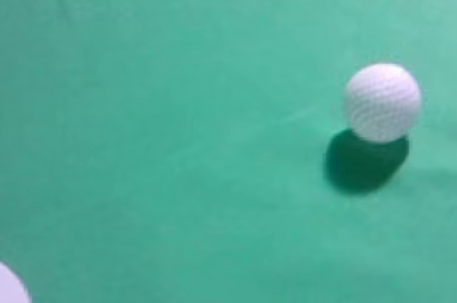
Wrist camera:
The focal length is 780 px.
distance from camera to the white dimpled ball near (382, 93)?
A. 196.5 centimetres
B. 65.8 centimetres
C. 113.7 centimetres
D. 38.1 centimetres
D.
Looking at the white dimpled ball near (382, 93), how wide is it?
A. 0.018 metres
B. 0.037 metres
B.
